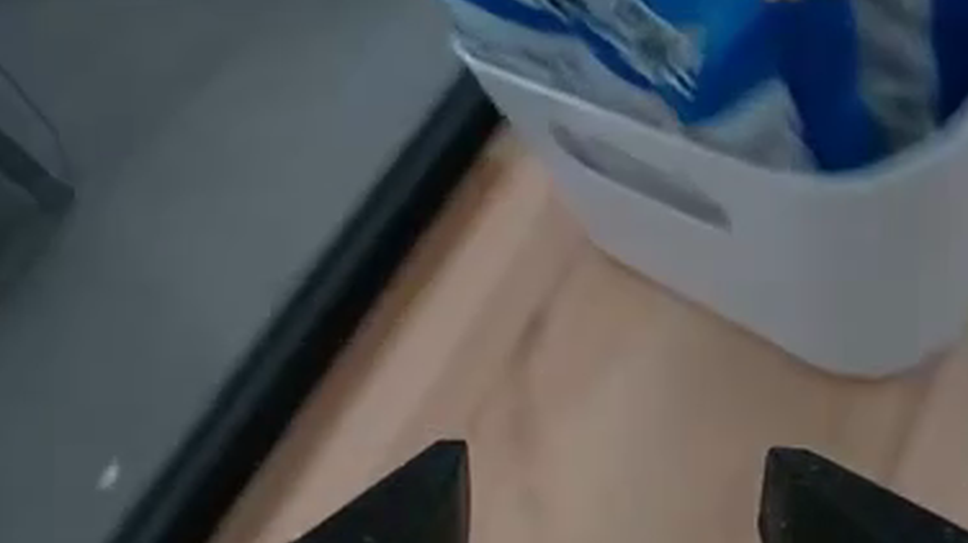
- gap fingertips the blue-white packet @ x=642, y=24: 10.7 centimetres
